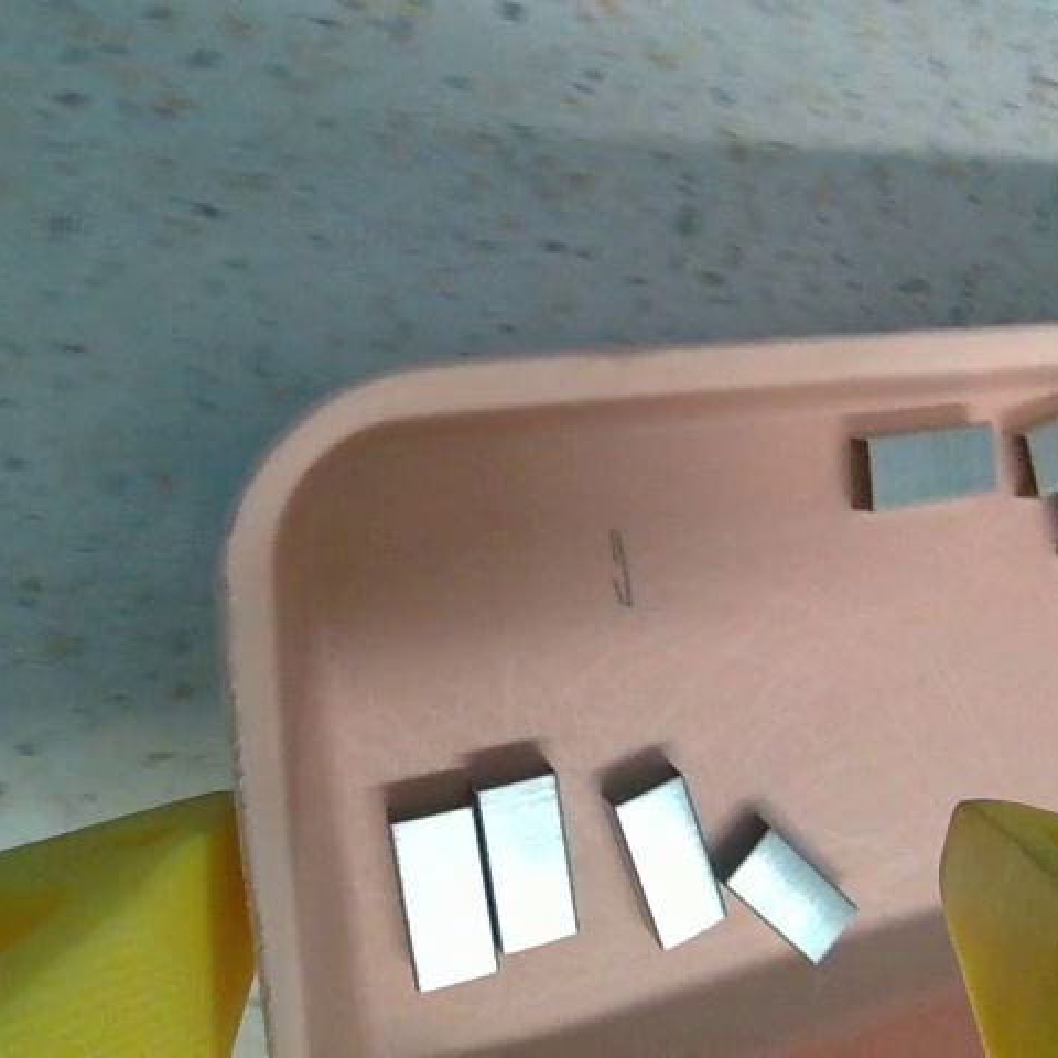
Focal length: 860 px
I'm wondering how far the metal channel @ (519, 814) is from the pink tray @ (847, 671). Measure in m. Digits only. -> 0.062
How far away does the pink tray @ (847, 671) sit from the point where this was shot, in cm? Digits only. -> 14.8
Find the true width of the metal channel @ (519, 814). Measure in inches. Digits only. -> 0.5
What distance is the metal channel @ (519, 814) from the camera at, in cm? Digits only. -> 12.6
